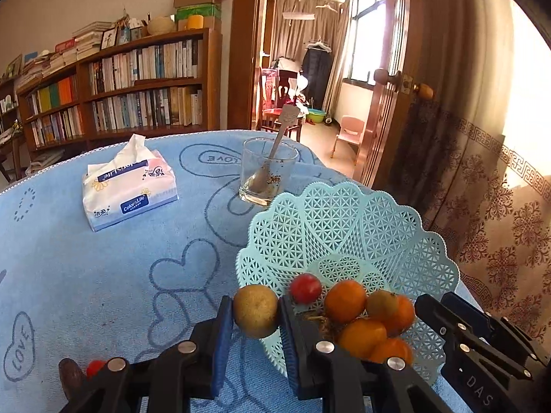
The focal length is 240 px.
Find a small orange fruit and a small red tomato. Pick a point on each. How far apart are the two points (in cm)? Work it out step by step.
Small orange fruit: pixel (346, 299), depth ≈ 17.3 cm
Small red tomato: pixel (305, 287), depth ≈ 19.6 cm
Offset across the image ≈ 3.0 cm
Depth offset = 19.6 − 17.3 = 2.3 cm
Distance = √(offset across the image² + depth offset²) = √(3.0² + 2.3²) = 3.8 cm
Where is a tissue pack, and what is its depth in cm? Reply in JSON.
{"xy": [133, 184], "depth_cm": 25.7}
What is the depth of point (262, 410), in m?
0.141
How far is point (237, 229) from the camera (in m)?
0.271
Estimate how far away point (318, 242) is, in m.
0.247
